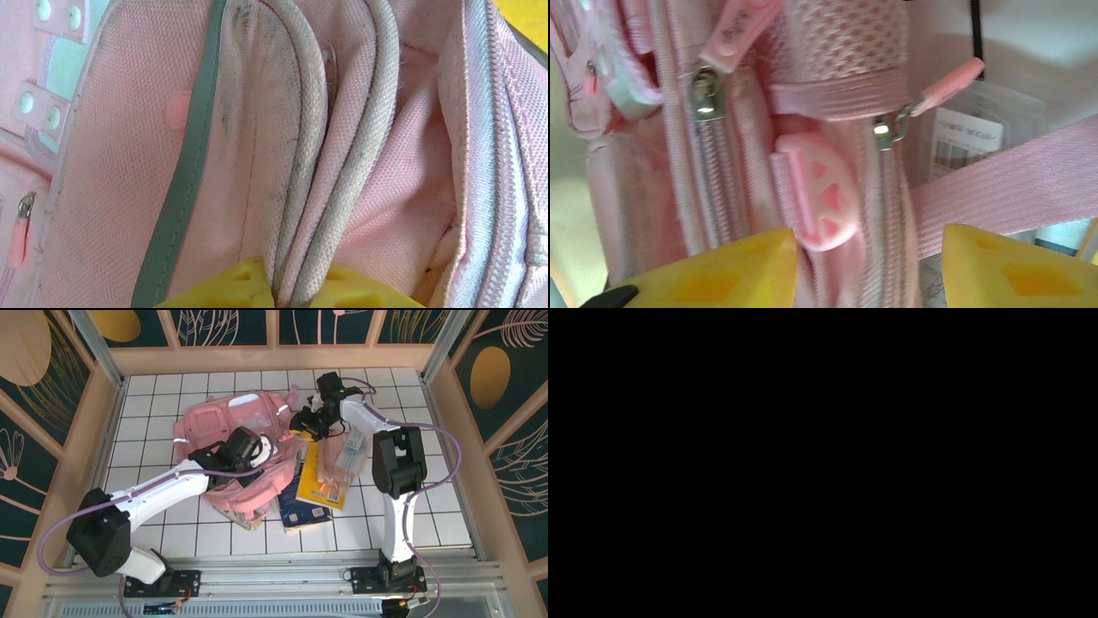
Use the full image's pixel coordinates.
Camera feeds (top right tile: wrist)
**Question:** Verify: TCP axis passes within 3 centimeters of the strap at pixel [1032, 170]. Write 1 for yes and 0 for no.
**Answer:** 0

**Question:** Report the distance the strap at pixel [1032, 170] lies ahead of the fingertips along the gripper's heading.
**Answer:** 0.019 meters.

